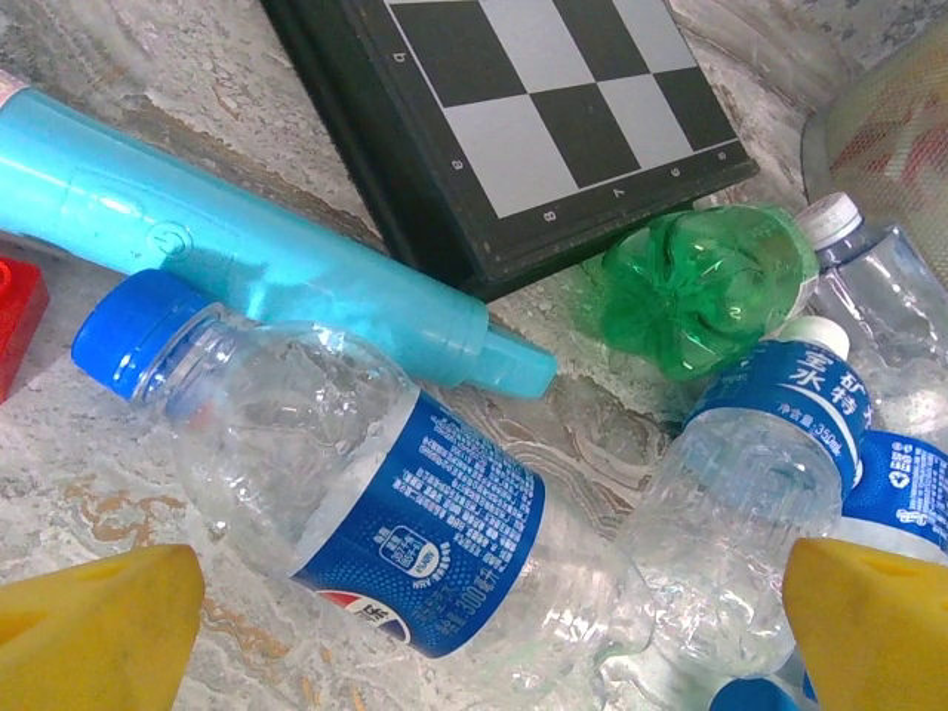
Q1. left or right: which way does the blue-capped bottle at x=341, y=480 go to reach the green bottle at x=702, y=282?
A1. right

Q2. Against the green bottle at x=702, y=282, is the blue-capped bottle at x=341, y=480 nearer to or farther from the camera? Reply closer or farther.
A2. closer

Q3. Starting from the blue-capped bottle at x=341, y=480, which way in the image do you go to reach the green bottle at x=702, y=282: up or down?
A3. up

